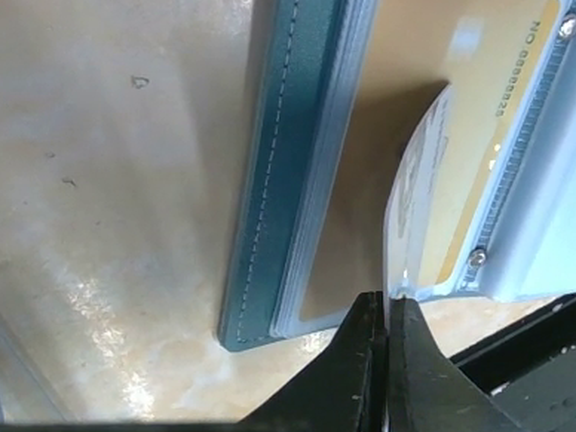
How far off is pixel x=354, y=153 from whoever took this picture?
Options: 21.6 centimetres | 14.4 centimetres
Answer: 14.4 centimetres
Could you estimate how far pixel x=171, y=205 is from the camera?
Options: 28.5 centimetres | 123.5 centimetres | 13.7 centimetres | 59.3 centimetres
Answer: 13.7 centimetres
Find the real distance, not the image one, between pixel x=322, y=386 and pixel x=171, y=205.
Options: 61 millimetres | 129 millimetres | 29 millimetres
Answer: 61 millimetres
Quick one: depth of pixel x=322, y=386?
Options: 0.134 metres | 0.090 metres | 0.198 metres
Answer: 0.090 metres
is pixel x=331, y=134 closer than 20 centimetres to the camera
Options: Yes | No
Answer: Yes
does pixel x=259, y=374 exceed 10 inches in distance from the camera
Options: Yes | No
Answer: No
